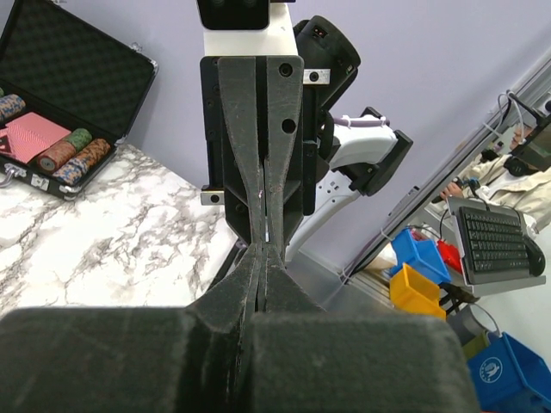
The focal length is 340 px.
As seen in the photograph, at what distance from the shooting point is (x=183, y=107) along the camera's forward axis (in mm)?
847

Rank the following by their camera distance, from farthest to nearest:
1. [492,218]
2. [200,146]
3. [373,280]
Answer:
[373,280] > [200,146] > [492,218]

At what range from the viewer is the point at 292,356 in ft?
0.102

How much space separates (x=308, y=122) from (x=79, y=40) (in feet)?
2.475

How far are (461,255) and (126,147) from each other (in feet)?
2.655

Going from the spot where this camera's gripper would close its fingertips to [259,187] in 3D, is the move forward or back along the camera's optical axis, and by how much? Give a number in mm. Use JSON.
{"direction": "forward", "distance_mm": 23}

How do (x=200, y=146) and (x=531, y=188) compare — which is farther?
(x=531, y=188)

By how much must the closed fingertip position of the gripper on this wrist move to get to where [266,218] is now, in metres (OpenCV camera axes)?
(0.001, -0.015, 0.018)

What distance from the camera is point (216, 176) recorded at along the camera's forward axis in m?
0.229

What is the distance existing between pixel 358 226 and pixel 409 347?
887 mm

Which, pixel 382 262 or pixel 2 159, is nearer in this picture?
pixel 2 159

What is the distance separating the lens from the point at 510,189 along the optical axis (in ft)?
4.675

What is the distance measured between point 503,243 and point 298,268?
0.467 metres

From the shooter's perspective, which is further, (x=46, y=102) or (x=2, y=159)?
(x=46, y=102)

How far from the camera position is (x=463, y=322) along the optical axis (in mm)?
2512

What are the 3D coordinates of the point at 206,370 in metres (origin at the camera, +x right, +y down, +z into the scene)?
(-0.010, 0.023, 0.048)

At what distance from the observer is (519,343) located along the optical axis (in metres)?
2.036

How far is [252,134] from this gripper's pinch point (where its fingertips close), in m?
0.070

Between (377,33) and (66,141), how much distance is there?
0.681 metres

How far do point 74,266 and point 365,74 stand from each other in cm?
67.6

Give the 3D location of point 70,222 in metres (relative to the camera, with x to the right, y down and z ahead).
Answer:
(-0.384, 0.022, 0.618)

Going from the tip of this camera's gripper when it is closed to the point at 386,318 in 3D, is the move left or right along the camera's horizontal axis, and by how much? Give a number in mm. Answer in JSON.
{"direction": "right", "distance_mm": 17}

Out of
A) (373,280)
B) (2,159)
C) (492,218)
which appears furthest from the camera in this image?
(373,280)

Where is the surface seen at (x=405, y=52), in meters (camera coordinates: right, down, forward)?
(0.262, -0.326, 0.688)

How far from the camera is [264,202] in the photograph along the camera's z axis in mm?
170

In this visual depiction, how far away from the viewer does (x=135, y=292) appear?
58.8 cm

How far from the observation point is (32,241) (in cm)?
55.4
